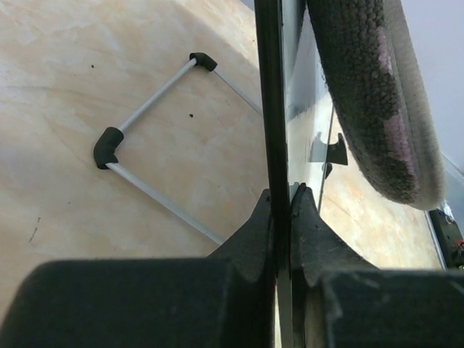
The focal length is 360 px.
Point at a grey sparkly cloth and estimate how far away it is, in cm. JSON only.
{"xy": [353, 2], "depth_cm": 9.0}
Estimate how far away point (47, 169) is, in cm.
17.6
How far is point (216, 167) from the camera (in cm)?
26.2
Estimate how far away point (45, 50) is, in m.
0.211
